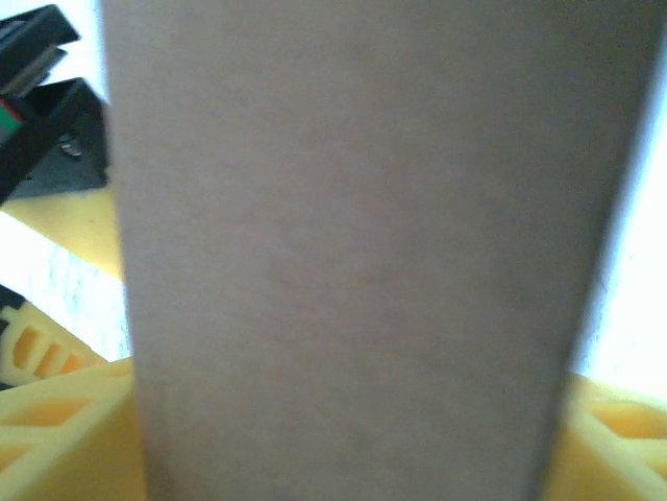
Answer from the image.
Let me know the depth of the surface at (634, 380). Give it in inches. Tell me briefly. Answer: In this image, the depth of the surface at (634, 380) is roughly 7.5 in.
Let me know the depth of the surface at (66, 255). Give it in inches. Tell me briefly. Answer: In this image, the depth of the surface at (66, 255) is roughly 11.6 in.
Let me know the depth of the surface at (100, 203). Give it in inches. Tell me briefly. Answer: In this image, the depth of the surface at (100, 203) is roughly 5.3 in.
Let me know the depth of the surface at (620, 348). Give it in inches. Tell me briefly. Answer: In this image, the depth of the surface at (620, 348) is roughly 7.4 in.
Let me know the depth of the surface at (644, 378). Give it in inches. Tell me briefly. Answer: In this image, the depth of the surface at (644, 378) is roughly 7.4 in.
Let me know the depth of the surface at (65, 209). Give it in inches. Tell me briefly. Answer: In this image, the depth of the surface at (65, 209) is roughly 5.6 in.
